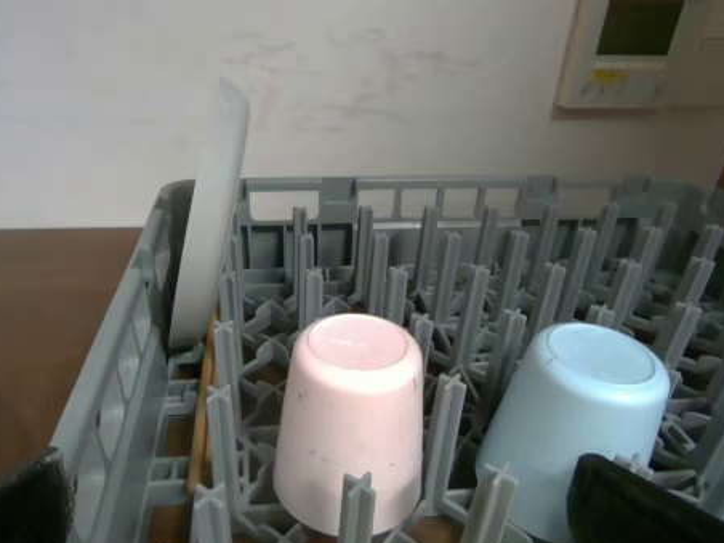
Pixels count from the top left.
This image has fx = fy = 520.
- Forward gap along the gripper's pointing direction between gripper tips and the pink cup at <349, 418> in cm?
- 10.1 cm.
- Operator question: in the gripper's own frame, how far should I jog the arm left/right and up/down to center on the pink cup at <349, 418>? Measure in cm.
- Right: 1.3 cm, down: 6.8 cm.
